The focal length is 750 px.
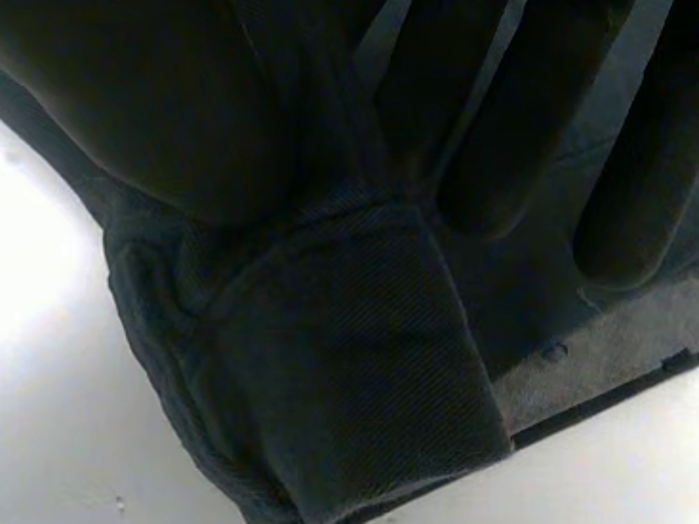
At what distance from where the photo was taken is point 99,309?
15.2 centimetres

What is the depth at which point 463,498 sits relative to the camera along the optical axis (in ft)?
0.557

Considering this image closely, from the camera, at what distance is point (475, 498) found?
171 mm

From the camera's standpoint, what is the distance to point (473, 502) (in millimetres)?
170
